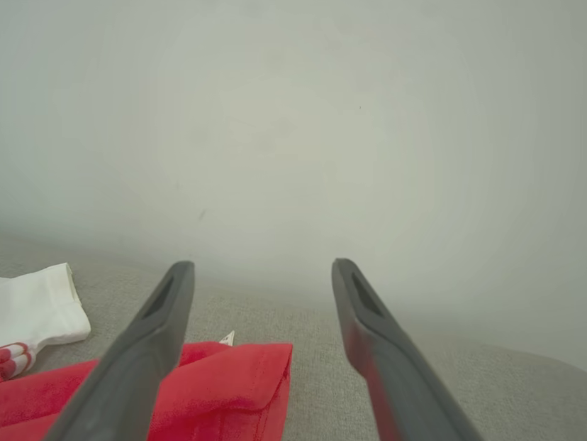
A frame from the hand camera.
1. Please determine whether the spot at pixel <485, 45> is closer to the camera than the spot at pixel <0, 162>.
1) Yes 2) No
1
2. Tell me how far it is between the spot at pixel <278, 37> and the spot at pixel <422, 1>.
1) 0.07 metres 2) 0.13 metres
2
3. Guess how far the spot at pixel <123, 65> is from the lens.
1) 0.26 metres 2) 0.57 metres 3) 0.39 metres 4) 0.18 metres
3
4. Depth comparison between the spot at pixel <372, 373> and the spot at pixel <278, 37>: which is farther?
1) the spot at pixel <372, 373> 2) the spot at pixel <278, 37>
2
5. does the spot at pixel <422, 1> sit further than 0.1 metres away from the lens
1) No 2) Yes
2
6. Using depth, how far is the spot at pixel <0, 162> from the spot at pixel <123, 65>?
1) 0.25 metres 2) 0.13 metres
1
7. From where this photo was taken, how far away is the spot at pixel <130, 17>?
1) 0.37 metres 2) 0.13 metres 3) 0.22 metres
1
